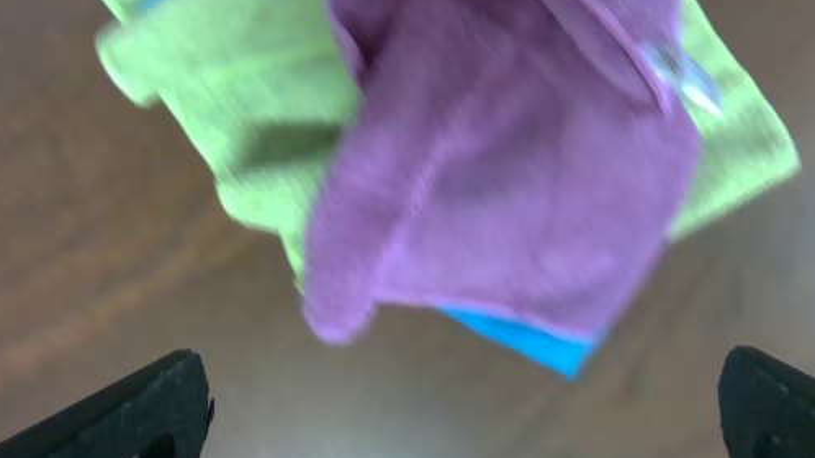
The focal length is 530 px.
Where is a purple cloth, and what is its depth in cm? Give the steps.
Pixel: (511, 174)
Opposite edges: (355, 122), (691, 122)
Size in pixels = 691 - 355 = 336 px
True size: about 15.5 cm
Distance from the camera = focal length * true size / size in pixels = 530 * 15.5 / 336 = 24.4 cm
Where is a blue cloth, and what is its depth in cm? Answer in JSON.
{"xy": [562, 354], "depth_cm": 27.0}
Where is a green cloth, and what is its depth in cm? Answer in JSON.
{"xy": [226, 51], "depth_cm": 24.7}
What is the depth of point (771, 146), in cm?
28.5
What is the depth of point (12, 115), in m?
0.272
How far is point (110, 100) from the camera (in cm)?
27.6
